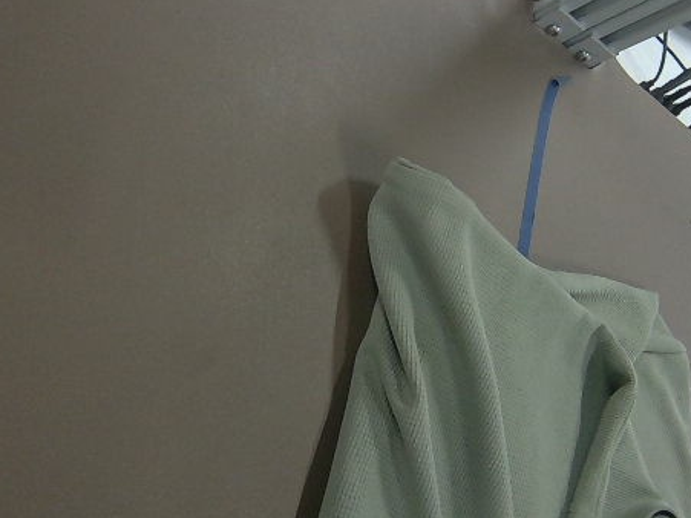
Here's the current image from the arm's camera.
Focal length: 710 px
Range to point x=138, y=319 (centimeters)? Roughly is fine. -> ~29 centimeters
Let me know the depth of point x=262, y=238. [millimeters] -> ~325 millimeters
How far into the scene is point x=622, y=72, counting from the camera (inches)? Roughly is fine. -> ~21 inches
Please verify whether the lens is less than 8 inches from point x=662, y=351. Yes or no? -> No
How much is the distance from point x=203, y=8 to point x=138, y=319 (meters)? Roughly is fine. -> ~0.15 meters
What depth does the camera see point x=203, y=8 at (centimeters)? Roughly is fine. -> ~33 centimeters
